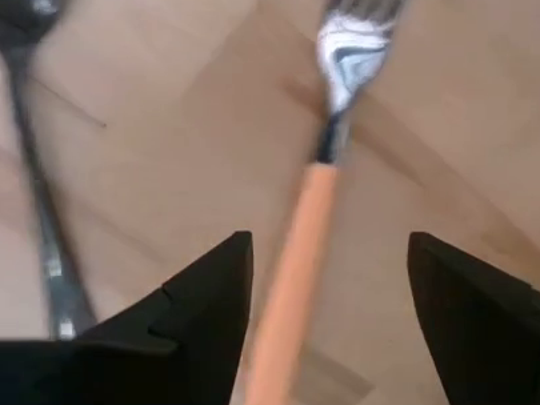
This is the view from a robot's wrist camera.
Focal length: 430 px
Q1. Suppose you trimmed away the right half of the picture. Would most of the spoon at 22,93 remain?
A: no
B: yes
A1. B

Q2. A horizontal scan of the image sees the fork at 348,57 before the spoon at 22,93. At which edge, left or right, does the scan finish?
A: right
B: left
A2. B

